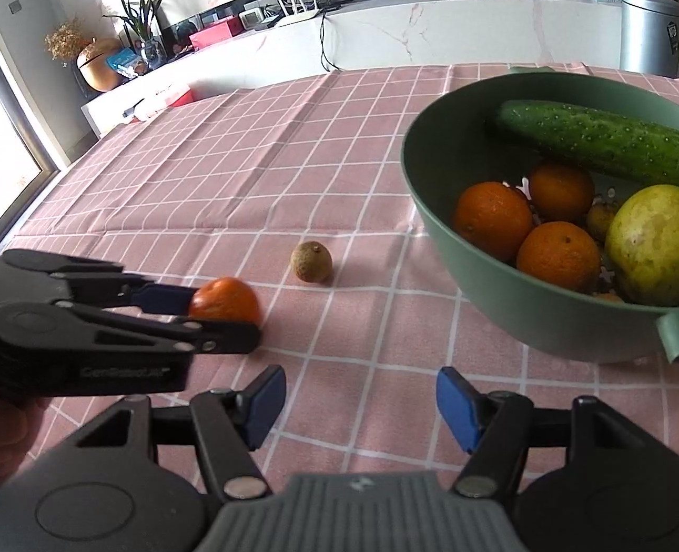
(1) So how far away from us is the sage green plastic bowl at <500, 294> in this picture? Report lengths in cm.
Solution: About 13.1 cm.
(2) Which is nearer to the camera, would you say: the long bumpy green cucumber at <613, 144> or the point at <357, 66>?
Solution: The long bumpy green cucumber at <613, 144>.
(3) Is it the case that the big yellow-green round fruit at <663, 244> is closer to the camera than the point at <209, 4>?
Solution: Yep.
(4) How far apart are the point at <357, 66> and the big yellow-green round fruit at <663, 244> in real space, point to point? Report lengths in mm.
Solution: About 1687 mm.
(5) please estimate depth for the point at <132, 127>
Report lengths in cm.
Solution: About 67.2 cm.
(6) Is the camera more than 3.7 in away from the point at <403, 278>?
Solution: Yep.
